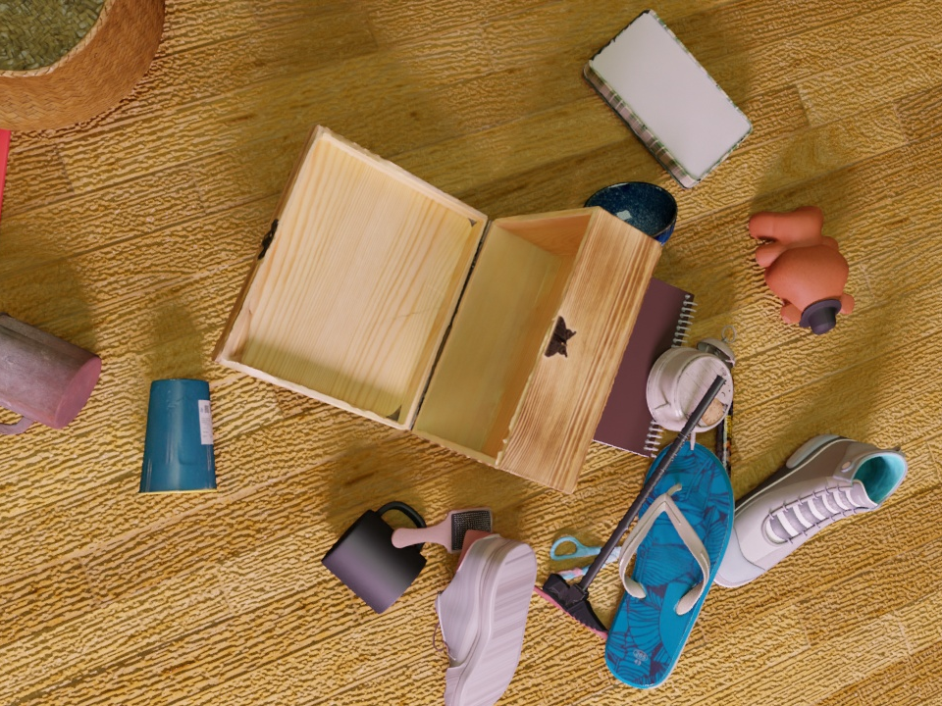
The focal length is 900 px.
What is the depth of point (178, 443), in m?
0.934
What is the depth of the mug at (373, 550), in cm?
101.2
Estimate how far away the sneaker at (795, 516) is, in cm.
106.5
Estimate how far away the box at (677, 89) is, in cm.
112.0
